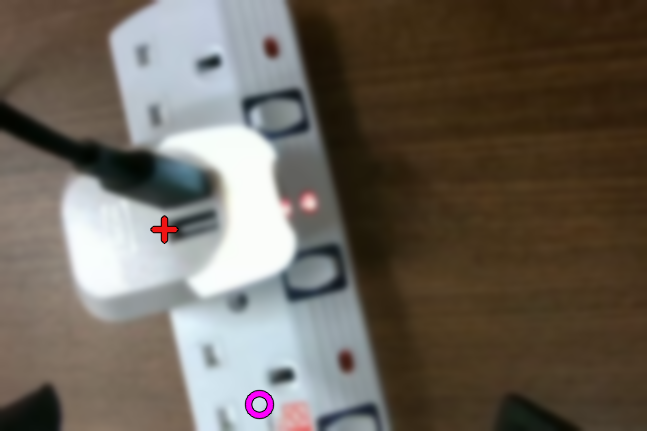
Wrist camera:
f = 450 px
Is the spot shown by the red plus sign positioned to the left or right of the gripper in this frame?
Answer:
From what I can see, left.
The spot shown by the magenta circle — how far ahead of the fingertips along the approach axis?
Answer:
4.5 centimetres from the fingertips.
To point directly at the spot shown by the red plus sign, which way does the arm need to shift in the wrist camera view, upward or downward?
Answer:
Up, in the camera frame.
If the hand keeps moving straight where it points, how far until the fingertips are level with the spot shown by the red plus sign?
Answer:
Approximately 4.1 centimetres.
